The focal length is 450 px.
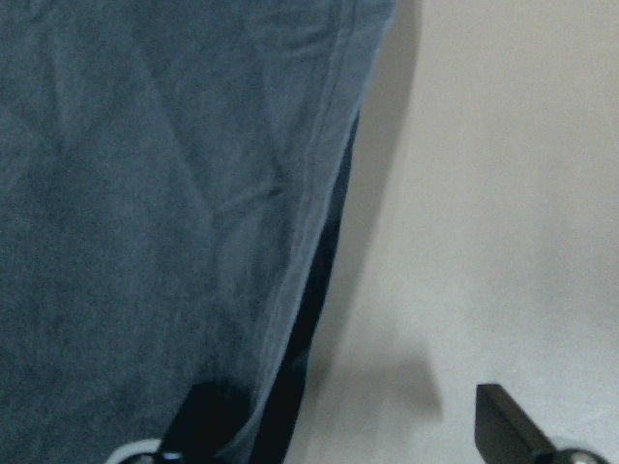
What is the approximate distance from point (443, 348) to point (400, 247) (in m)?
0.04

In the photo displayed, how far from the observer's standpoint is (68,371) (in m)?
0.15

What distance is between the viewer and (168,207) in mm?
164

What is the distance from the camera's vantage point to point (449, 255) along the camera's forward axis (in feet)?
0.57

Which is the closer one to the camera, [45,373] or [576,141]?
[45,373]

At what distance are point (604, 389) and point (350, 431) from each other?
96 millimetres

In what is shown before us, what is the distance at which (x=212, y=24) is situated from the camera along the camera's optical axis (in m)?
0.18

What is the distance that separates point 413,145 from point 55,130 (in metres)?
0.14

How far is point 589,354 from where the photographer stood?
169 millimetres

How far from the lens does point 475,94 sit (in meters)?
0.19

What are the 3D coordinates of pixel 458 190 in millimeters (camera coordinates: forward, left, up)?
(179, -59, 16)

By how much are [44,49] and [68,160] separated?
4.6 centimetres

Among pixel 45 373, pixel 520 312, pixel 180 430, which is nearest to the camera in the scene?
pixel 180 430

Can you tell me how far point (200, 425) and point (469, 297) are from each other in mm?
107

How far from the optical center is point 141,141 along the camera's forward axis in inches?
6.68

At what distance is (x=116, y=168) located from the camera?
0.17 meters

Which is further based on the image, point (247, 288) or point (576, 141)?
point (576, 141)

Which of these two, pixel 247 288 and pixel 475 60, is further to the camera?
pixel 475 60

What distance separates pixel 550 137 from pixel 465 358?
0.10 m

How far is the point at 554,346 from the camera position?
169mm

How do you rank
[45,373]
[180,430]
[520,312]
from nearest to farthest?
1. [180,430]
2. [45,373]
3. [520,312]

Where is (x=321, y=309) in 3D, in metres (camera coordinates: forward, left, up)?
(0.162, -0.004, -0.029)

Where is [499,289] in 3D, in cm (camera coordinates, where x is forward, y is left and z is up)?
(17.2, -7.3, -2.3)
